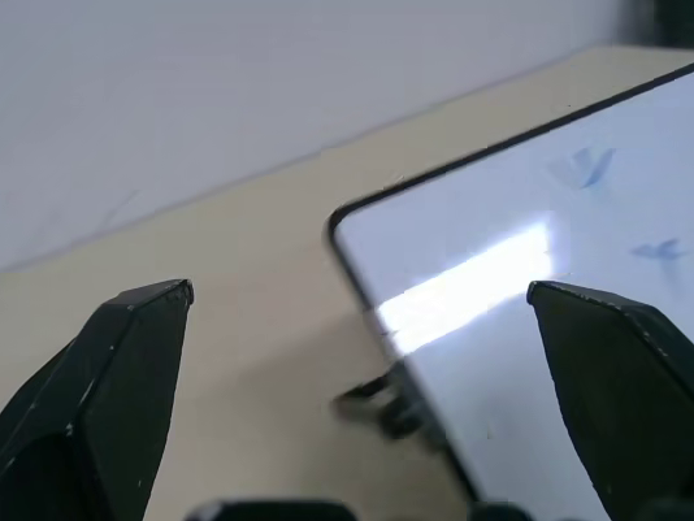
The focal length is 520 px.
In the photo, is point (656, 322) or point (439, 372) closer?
point (656, 322)

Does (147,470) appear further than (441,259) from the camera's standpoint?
No

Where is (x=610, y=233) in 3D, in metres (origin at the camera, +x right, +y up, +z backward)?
(0.109, 0.011, -0.216)

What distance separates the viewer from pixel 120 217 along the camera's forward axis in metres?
0.521

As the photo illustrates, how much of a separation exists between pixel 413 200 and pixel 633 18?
2.644 ft

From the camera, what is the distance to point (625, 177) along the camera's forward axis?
22.9 centimetres

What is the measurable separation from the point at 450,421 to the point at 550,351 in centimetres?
8.7

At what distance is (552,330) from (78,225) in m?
0.517

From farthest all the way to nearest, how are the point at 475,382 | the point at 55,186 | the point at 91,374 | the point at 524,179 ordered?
the point at 55,186 → the point at 524,179 → the point at 475,382 → the point at 91,374

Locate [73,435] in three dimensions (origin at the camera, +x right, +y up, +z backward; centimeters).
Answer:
(-3.2, -2.0, -5.7)

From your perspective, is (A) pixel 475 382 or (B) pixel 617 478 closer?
(B) pixel 617 478

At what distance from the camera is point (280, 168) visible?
58.0cm

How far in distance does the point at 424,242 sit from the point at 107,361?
0.507 ft

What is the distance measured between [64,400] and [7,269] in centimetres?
54.5

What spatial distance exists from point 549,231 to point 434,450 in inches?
3.94

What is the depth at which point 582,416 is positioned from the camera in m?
0.088

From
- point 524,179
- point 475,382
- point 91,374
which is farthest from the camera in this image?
point 524,179

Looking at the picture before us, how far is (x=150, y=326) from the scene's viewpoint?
3.10 inches

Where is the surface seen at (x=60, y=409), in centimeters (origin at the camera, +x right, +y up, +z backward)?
(-3.4, -1.8, -5.9)

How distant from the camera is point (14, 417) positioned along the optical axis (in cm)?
5.8

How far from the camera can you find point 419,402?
0.180 meters

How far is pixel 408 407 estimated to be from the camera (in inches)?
7.33

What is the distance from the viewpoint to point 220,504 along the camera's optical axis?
0.050 meters
